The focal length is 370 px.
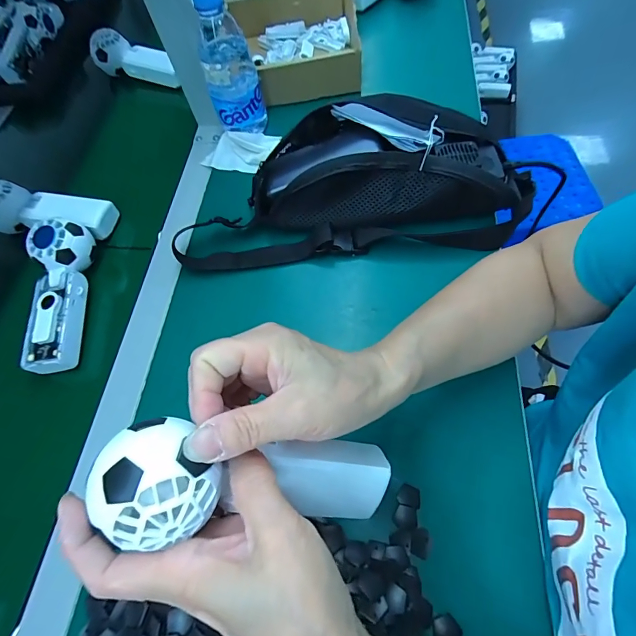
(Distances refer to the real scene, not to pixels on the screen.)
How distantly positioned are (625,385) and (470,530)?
0.506 feet

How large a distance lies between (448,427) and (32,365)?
1.303 ft

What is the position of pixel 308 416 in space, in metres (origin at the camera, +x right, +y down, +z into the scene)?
(-0.005, 0.049, 0.186)

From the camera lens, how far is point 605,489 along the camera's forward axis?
0.207 m

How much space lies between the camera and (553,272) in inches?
11.07

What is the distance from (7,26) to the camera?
25.62 inches

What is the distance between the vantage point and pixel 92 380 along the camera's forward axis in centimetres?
40.9

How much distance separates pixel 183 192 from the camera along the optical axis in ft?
1.613

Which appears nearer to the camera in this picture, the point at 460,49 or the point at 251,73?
the point at 251,73

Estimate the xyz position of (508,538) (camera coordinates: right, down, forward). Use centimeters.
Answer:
(13.9, 16.1, 27.2)

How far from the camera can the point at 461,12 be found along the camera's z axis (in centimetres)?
61.2

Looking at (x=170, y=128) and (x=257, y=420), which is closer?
(x=257, y=420)

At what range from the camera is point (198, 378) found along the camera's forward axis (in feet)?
0.638

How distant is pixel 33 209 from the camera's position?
448mm

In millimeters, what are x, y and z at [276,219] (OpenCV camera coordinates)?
(-45, -108, 407)

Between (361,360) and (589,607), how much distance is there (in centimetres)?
16.4

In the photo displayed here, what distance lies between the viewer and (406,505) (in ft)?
0.955

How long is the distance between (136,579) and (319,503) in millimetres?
106

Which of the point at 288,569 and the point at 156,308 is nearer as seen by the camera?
the point at 288,569

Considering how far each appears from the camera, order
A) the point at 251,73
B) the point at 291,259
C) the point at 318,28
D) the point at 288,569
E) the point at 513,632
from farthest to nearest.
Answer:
1. the point at 318,28
2. the point at 251,73
3. the point at 291,259
4. the point at 513,632
5. the point at 288,569

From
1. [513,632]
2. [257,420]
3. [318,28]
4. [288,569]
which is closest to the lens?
[288,569]

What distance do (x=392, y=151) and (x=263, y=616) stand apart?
37.0 cm

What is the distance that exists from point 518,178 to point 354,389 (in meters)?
0.356
